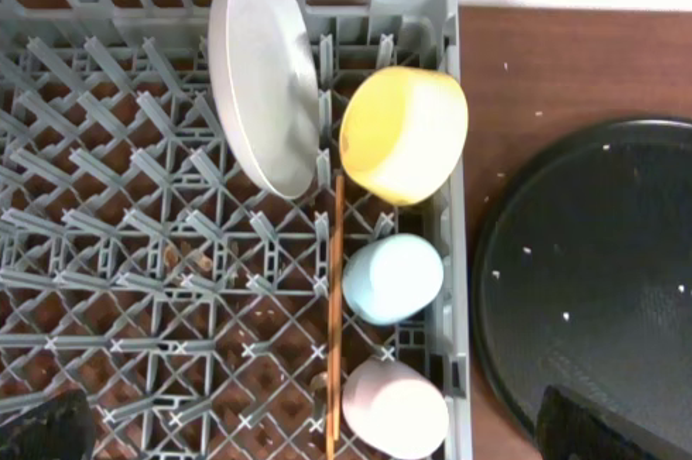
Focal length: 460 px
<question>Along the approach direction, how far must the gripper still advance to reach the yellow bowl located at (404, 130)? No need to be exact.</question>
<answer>Something like 28 centimetres.</answer>
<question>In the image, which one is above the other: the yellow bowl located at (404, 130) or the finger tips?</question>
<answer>In the image, the yellow bowl located at (404, 130) is above the finger tips.</answer>
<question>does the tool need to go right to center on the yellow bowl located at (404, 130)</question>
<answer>yes</answer>
